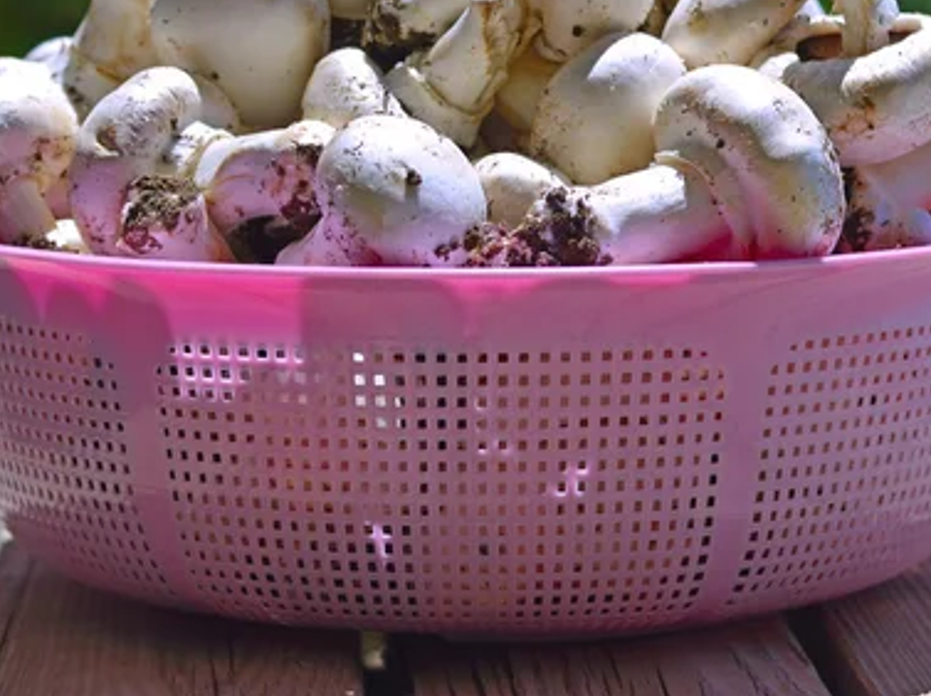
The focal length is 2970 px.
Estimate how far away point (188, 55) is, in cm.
70.5
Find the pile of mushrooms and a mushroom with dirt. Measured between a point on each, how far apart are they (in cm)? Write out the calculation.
Pile of mushrooms: at (482, 65), depth ≈ 69.1 cm
Mushroom with dirt: at (700, 186), depth ≈ 65.8 cm
Gap across the image ≈ 5.5 cm
Depth gap = 69.1 − 65.8 = 3.3 cm
Straight-line distance = √(gap across the image² + depth gap²) = √(5.5² + 3.3²) = 6.4 cm
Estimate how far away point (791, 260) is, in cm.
64.4
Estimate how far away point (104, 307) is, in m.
0.66
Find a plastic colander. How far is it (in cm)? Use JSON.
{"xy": [485, 428], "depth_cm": 64.0}
